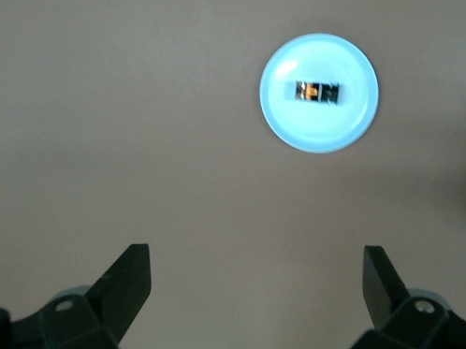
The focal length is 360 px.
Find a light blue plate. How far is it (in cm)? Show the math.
Location: (313, 126)
Edges: (260, 93), (378, 93)
Span in pixels = 378 - 260 = 118 px
Physical span ≈ 18.6 cm
Depth = focal length * physical span / span in pixels = 360 * 18.6 / 118 = 56.7 cm
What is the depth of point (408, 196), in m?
0.59
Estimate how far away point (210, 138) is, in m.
0.62
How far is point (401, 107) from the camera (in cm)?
57.6
